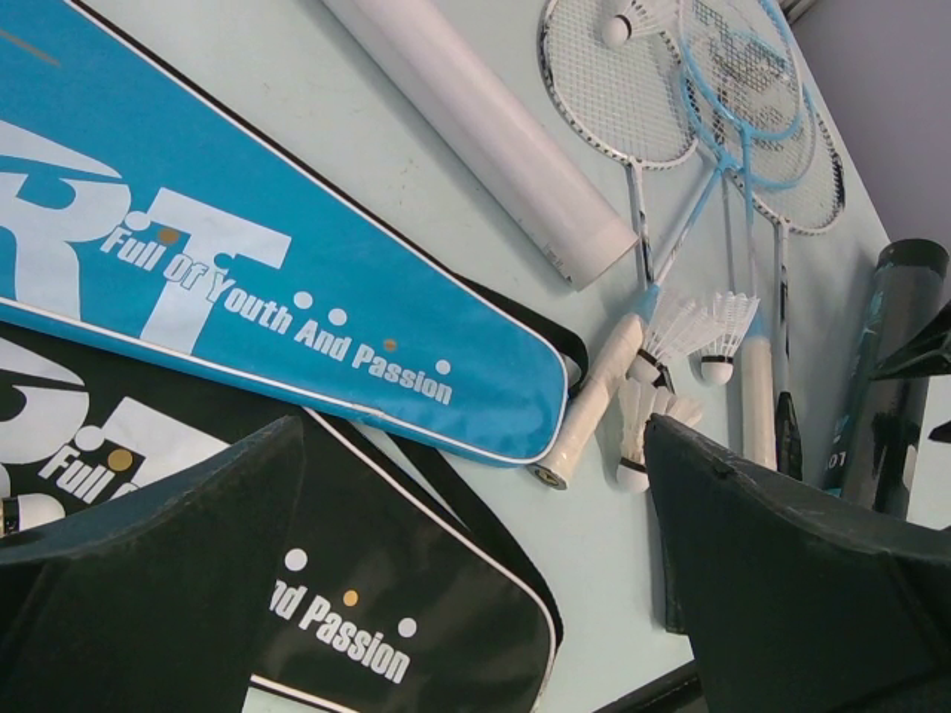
what's the side-to-side gap from the fingers to the white tube at (410, 40)
left 50 mm
The white tube at (410, 40) is how far from the camera?
roughly 442 mm
